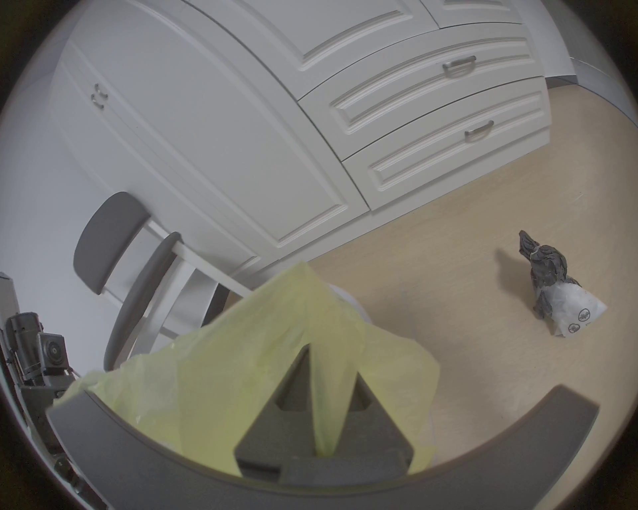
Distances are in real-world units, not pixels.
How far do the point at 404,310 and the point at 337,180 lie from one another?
0.374 m

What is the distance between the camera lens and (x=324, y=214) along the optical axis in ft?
1.764

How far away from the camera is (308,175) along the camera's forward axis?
441 mm

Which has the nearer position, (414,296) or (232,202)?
(414,296)

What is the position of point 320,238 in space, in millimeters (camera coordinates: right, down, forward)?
(6, -61, 616)

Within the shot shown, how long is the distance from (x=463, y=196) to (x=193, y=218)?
908 millimetres

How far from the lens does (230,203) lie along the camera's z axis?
501 millimetres

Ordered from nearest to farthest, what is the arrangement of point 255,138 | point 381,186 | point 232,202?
point 255,138, point 381,186, point 232,202

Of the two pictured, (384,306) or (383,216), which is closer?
(384,306)

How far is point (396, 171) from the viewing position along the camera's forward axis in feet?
1.370

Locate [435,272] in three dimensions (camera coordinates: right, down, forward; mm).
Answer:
(278, 39, 362)

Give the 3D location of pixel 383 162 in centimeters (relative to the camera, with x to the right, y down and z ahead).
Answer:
(17.0, -24.5, 40.5)

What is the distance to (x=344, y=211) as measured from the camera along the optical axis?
0.522m

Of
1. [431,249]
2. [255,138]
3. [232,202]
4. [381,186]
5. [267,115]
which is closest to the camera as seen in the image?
[267,115]

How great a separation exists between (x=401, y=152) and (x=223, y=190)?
1.700 ft

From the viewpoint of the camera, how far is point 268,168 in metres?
0.424

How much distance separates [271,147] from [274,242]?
1.090ft

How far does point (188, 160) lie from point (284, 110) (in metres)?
0.313

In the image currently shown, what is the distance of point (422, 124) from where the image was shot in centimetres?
31.8

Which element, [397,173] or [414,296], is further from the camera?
[397,173]

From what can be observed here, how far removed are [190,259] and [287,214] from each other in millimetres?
310

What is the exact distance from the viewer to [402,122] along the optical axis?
322 millimetres

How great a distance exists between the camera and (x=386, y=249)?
0.500m
